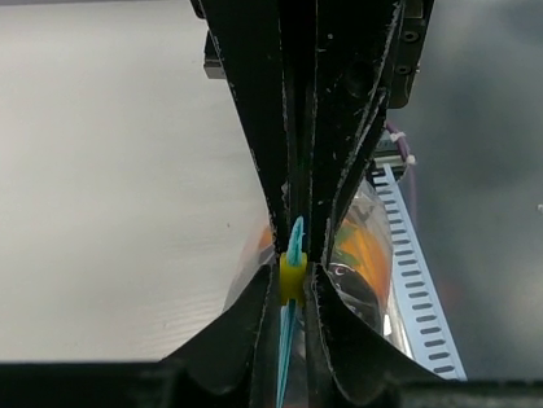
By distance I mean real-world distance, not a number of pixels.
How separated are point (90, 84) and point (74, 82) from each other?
0.017 m

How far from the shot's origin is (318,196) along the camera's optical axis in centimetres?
14.5

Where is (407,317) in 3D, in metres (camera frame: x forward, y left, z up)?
(0.427, -0.116, -0.097)

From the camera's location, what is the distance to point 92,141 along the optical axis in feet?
1.643

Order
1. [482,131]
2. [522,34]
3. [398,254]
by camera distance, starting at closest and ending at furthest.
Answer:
[398,254]
[482,131]
[522,34]

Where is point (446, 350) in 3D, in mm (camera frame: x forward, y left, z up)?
(414, -146, -122)

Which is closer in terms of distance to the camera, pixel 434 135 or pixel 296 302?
pixel 296 302

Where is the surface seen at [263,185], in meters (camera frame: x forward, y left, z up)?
(0.148, 0.002, 0.005)

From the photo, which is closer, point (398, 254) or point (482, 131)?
point (398, 254)

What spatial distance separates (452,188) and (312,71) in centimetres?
40.8

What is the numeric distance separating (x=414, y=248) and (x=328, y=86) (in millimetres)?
359

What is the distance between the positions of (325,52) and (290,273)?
62 mm

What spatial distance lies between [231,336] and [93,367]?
5.8cm

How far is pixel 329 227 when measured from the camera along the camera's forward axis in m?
0.151

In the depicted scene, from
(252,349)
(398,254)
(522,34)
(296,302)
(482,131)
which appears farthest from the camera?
(522,34)

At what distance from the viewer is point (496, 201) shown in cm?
49.9

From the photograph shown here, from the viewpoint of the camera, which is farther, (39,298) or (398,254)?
(398,254)

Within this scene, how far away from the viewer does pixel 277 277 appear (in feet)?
0.436

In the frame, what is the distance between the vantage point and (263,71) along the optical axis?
0.131m

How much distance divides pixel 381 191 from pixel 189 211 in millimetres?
185

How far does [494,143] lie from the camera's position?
540 millimetres

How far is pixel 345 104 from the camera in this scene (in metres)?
0.133

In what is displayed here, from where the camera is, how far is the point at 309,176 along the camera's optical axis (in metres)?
0.147
